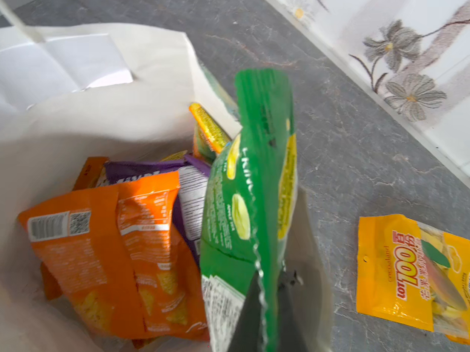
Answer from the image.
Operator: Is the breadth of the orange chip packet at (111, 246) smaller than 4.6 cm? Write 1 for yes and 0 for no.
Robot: 0
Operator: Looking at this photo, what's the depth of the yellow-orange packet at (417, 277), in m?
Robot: Approximately 0.332 m
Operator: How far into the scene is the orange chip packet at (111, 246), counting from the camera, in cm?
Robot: Approximately 19.9 cm
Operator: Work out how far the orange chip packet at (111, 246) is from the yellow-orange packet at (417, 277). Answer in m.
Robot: Approximately 0.355 m
